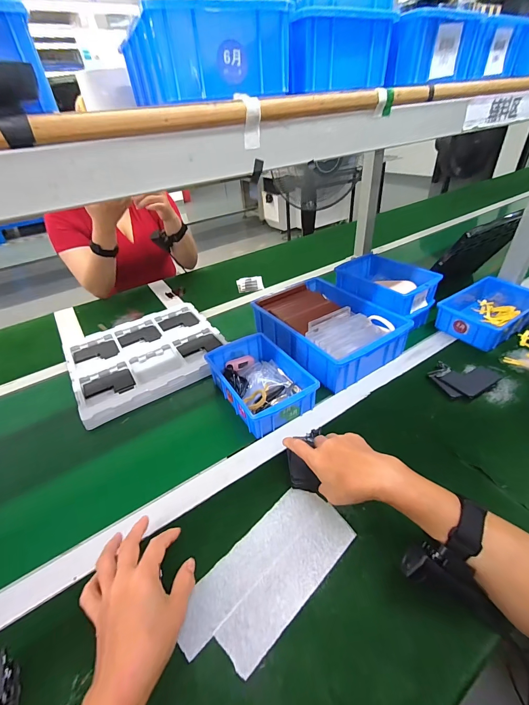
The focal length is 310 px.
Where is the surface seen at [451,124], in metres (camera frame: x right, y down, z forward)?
(0.249, -0.303, 0.419)

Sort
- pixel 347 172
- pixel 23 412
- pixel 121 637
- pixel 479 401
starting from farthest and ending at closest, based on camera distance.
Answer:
pixel 347 172 > pixel 23 412 > pixel 479 401 > pixel 121 637

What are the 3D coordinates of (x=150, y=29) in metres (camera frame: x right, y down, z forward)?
(-0.090, -0.257, 0.249)

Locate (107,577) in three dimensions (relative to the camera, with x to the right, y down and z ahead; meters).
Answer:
(-0.161, 0.231, 0.322)

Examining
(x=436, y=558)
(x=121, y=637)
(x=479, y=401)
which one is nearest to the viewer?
(x=121, y=637)

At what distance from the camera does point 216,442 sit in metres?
0.645

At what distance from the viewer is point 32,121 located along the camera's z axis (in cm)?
20.2

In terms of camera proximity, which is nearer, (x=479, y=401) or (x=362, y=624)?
(x=362, y=624)

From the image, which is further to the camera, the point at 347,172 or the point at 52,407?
the point at 347,172

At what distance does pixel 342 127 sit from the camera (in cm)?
33.2

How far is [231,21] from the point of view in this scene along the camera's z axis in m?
0.260

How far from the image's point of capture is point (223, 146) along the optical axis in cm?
27.3

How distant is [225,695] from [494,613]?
27.2 centimetres

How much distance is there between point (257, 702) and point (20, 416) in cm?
57.5

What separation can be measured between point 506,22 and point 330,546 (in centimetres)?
71.1

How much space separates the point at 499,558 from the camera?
0.300 m

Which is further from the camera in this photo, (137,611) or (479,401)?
(479,401)

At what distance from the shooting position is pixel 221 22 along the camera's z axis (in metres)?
0.258

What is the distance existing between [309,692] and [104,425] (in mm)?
469

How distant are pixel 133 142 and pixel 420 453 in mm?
526

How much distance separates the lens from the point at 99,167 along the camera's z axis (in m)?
0.232

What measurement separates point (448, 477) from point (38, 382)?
75.1 cm

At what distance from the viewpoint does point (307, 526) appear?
0.403 meters
